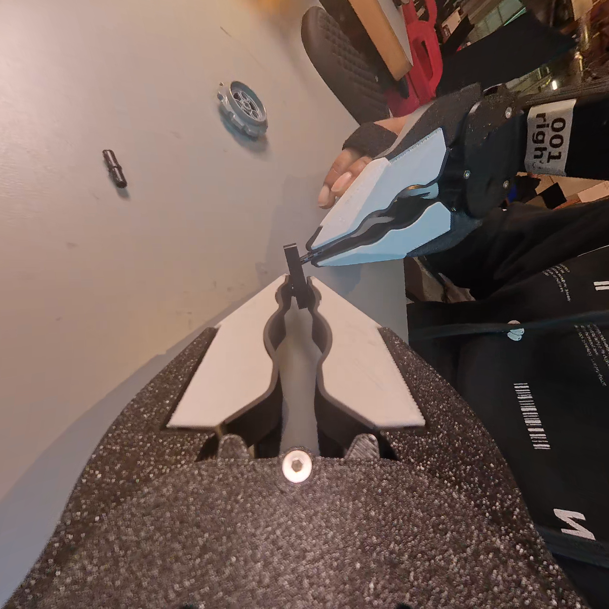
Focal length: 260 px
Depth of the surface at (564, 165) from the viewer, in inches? Roughly 6.0 in
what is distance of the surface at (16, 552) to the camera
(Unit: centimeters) Roughly 7.3 cm
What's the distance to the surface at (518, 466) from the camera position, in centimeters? Roughly 19.4 cm
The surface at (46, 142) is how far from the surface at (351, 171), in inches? Roughly 6.1 in
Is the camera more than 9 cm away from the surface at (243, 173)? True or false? True
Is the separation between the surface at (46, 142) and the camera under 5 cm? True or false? False
